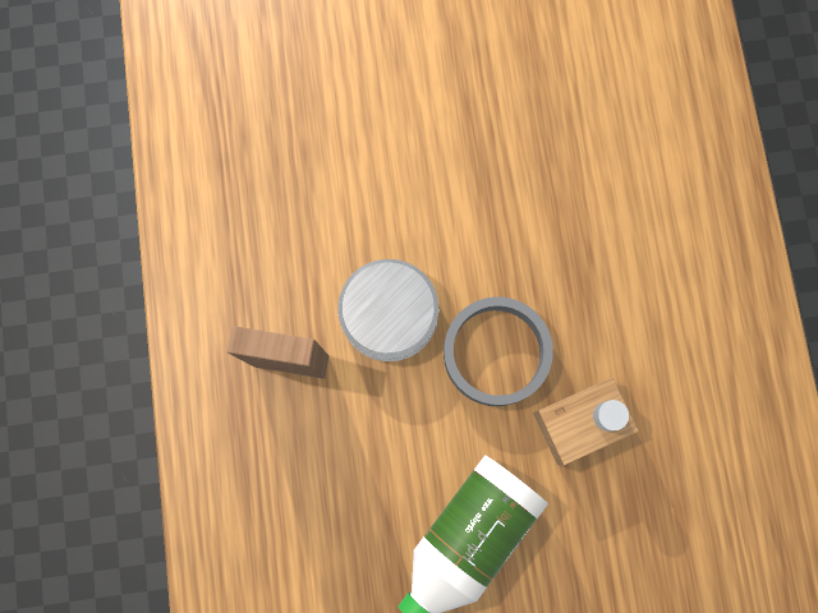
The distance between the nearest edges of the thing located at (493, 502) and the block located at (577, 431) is 3.3 centimetres.
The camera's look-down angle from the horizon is 80 deg.
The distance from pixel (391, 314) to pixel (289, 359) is 11.3 centimetres.
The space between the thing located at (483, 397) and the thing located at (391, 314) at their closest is 1.1 centimetres.
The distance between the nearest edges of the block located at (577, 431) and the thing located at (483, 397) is 1.4 centimetres.
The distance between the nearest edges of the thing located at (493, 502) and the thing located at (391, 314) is 10.3 centimetres.
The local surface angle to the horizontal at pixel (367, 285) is 0 deg.
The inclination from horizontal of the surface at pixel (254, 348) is 0 deg.
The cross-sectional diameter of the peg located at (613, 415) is 2.4 centimetres.
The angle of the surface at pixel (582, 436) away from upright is 90 deg.
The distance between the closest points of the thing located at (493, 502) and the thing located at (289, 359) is 14.7 centimetres.
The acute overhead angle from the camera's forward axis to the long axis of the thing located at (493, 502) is 42 deg.
